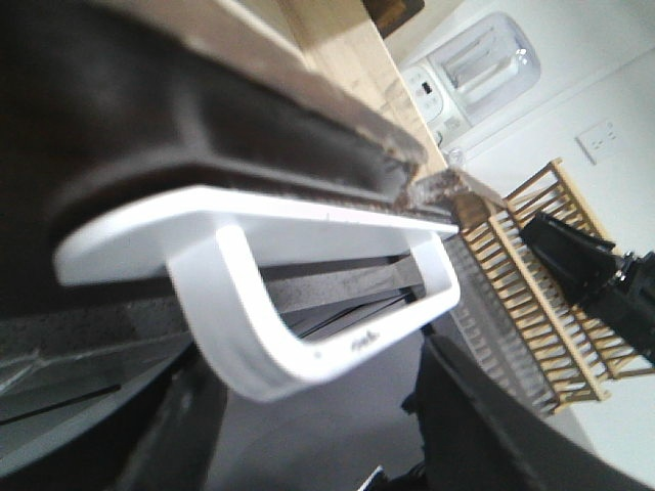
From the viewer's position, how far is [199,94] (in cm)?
5.7

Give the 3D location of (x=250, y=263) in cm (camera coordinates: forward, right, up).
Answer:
(9.4, -1.4, -0.7)

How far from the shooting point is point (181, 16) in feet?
0.163

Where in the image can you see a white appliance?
(471,72)

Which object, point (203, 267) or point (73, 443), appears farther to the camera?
point (203, 267)

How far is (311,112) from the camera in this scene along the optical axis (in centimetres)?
7.2

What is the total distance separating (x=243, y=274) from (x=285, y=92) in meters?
0.038

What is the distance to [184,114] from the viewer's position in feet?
0.194

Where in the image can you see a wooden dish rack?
[542,297]

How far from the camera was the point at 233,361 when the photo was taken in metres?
0.091

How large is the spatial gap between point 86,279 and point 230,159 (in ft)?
0.111

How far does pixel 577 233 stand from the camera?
414mm

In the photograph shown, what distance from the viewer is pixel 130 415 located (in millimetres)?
77

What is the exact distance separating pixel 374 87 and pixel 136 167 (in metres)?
0.295

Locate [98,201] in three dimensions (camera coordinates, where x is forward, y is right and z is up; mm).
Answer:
(71, -32, 3)

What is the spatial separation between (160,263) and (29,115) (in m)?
0.045

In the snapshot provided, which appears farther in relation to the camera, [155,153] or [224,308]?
[224,308]

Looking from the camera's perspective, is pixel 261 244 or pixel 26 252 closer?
pixel 26 252

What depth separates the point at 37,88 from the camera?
0.048 metres
